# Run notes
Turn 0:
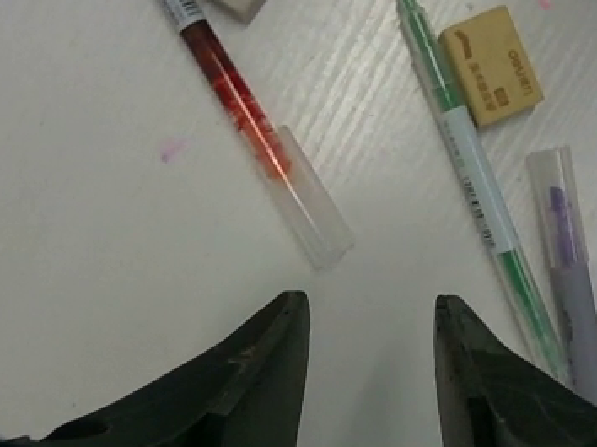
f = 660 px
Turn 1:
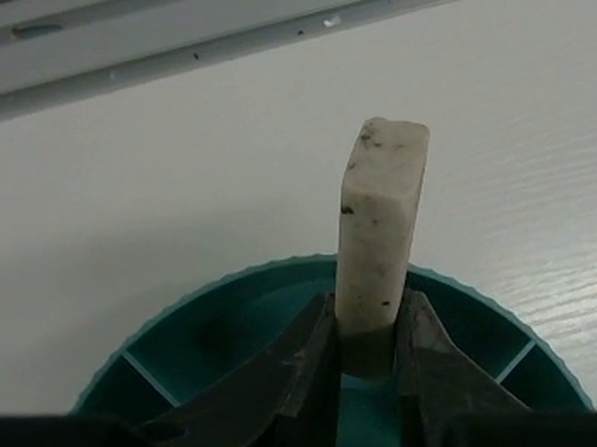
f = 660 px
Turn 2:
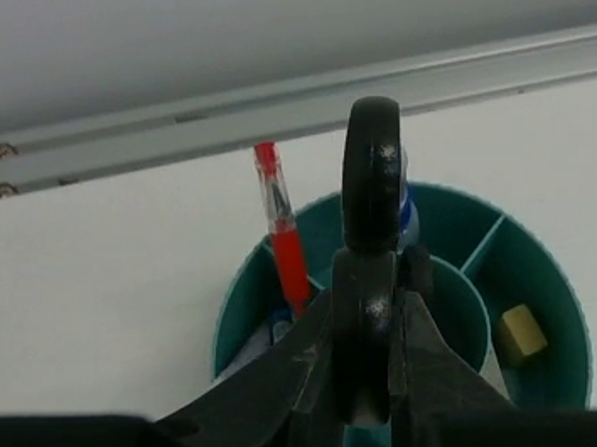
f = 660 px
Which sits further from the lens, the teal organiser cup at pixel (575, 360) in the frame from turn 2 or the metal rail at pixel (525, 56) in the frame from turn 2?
The metal rail.
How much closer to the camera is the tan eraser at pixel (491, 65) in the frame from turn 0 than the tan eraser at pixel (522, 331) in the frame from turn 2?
0.093 m.
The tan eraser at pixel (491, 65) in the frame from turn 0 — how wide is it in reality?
Around 0.022 m.
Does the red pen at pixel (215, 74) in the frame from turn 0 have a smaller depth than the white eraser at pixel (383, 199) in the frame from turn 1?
No.
